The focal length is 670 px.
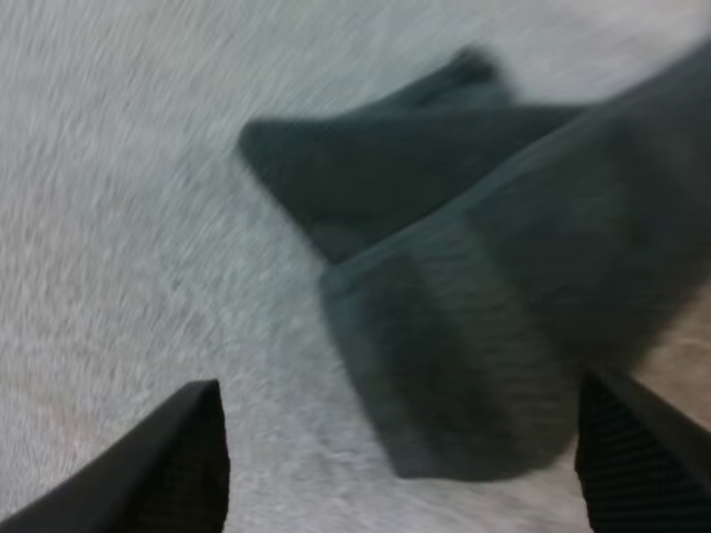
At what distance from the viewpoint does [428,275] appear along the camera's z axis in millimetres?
279

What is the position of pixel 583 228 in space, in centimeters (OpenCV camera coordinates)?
(8.9, -2.0, 27.4)

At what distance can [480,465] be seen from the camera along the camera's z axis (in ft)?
0.883

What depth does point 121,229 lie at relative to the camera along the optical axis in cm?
31.4

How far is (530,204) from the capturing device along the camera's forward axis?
0.893ft

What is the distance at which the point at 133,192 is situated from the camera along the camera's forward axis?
316 millimetres

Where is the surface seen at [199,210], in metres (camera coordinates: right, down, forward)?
(-0.075, -0.030, 0.308)

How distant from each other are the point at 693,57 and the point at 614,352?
0.412ft

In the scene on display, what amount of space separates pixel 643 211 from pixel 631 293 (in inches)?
1.29

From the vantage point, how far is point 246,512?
0.928 feet

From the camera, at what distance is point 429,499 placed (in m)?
0.270

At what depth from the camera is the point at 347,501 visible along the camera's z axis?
0.905ft

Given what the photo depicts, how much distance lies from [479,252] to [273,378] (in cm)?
10.2

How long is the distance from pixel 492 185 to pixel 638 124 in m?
0.062

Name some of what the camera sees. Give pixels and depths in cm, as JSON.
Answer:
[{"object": "flattened dark grey-green cloth towel", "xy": [478, 289], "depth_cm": 27.3}]
